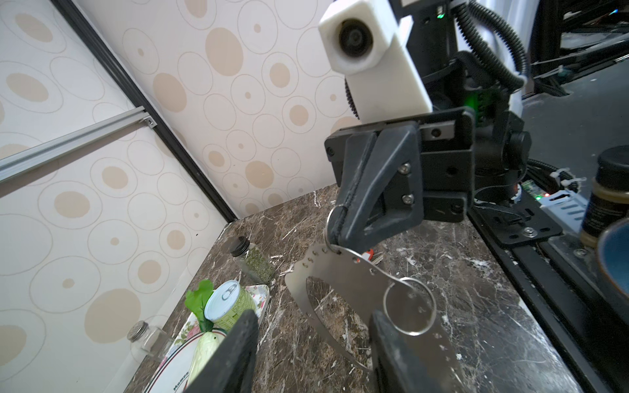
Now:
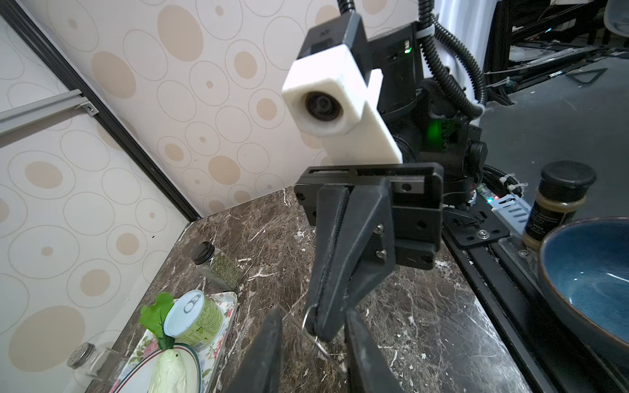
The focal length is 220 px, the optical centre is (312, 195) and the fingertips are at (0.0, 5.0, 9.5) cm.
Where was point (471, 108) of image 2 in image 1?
[512, 79]
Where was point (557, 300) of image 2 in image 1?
[622, 301]
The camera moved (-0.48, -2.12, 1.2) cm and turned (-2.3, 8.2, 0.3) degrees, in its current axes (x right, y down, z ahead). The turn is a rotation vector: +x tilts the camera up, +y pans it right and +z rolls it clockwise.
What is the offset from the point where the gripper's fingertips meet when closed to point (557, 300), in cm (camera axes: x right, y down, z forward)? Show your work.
Same point in image 1: (622, 301)
Lens distortion: small
Without the rotation = (622, 301) rotated by (2.3, -8.2, -0.3) degrees = (540, 273)
Disparity in y = 273 − 300 = -27 px
Pixels from centre = 273 − 195 = 78 px
Depth = (focal length × move down − pixels from centre × move ahead) ÷ disparity = (220 × (-2.12) − 78 × 1.2) ÷ (-27) = (-466.4 − 93.6) ÷ (-27) = -560 ÷ (-27) = 20.7 cm
Right of the camera ≈ 23.2 cm
Down from the camera ≈ 9.2 cm
From the fingertips = (right, down, depth) − fingertips = (23.2, 9.2, 20.7) − (0.0, 5.0, 9.5) = (23.2, 4.2, 11.2) cm
Between the fingers? no
